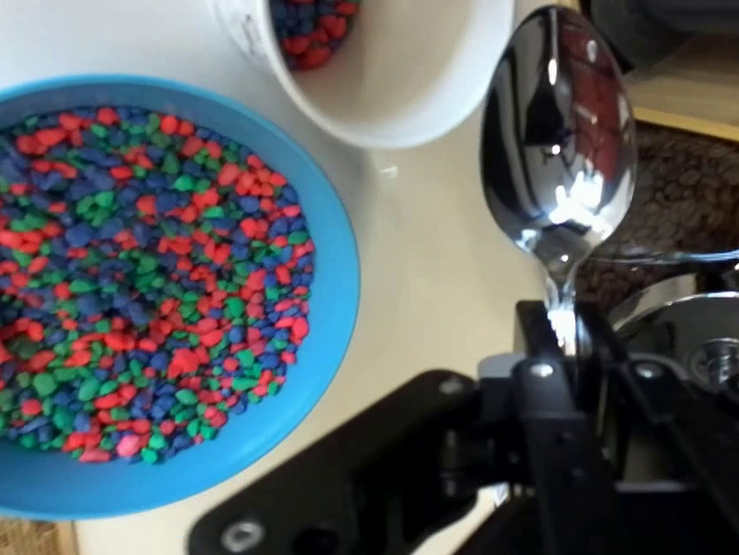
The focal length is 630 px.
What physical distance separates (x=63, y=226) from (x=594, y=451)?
216 millimetres

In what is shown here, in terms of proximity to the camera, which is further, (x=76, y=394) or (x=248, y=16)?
(x=76, y=394)

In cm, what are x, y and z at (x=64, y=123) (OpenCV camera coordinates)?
(-10.2, -5.2, 22.9)

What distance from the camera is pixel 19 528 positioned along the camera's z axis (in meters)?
0.319

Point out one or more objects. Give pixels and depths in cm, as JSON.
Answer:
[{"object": "metal spoon", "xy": [560, 143], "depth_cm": 15.7}]

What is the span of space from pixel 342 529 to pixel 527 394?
0.146 ft

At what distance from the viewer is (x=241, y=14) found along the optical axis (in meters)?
0.221

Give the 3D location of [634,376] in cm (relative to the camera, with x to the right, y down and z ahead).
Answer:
(5.2, 1.9, 11.9)

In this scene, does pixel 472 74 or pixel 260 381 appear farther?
pixel 260 381

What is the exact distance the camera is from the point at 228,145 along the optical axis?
0.256 metres

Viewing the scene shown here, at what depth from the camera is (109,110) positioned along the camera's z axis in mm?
233

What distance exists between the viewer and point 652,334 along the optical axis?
28.5 centimetres

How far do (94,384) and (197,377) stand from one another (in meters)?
0.041

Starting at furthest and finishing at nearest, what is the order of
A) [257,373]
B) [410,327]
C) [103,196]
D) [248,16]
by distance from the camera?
[410,327]
[257,373]
[103,196]
[248,16]

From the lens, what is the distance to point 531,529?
0.083 m

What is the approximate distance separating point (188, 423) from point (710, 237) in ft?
0.839

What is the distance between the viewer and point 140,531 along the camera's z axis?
355mm

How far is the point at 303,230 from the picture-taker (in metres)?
0.280
